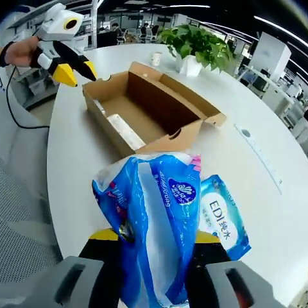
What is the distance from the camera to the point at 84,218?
0.648 feet

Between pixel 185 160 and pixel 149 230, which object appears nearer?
pixel 149 230

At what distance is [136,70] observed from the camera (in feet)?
1.274

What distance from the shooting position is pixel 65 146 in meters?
0.284

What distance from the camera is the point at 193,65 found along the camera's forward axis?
0.568m

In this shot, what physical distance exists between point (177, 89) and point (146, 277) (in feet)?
1.621

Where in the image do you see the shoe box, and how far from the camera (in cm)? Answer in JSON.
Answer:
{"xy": [143, 109], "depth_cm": 38.3}

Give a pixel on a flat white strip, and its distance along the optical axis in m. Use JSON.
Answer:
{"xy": [259, 159], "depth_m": 0.335}

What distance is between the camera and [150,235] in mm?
62

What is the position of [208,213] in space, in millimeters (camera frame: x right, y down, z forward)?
(92, 97, 197)

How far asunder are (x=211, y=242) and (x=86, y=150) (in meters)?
0.295

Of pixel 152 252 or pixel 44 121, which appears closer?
pixel 152 252

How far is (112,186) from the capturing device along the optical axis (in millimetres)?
91

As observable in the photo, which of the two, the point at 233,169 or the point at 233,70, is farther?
the point at 233,70

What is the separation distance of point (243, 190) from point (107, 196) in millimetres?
308

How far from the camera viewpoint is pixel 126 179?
0.086m

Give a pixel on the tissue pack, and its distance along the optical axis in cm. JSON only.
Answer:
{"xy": [156, 211], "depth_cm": 6.9}

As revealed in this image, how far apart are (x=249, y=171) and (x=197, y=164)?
310 mm

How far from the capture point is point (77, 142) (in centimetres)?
29.3

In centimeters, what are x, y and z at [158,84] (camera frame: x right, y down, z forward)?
(1.7, -26.1, 46.1)
